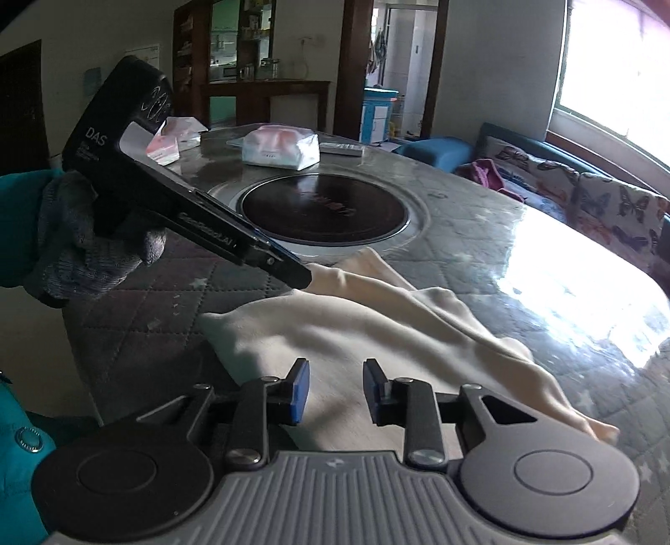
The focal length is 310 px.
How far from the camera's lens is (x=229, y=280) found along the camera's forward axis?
0.272m

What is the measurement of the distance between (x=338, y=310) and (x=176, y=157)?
0.527m

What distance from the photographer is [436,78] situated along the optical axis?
5.436ft

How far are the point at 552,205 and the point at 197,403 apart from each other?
1781 mm

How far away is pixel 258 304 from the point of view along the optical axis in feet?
0.673

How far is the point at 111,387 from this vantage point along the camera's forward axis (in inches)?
6.73

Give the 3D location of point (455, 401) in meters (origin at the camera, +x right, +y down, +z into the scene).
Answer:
(0.038, 0.036, 0.090)

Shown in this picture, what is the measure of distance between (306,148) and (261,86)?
2.105 meters

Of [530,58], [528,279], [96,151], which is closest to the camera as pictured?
[96,151]

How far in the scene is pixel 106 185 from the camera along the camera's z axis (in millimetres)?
136

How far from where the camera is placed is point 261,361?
0.167 meters

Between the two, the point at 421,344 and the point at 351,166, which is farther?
the point at 351,166

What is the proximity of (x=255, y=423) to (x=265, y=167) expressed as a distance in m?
0.527

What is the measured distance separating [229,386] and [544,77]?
84.40 inches

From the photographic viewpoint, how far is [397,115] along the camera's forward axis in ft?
12.056

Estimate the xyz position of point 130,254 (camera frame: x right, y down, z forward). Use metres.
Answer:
(-0.136, -0.023, 0.173)

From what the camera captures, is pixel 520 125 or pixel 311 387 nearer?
pixel 311 387

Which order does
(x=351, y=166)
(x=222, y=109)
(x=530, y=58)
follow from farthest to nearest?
(x=222, y=109), (x=530, y=58), (x=351, y=166)

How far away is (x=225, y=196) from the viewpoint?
0.412 metres

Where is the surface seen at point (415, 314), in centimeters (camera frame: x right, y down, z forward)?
(5.9, 1.8, 22.5)

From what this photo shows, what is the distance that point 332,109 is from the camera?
226.1 centimetres

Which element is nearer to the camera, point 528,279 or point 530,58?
point 528,279

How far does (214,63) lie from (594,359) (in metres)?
5.140
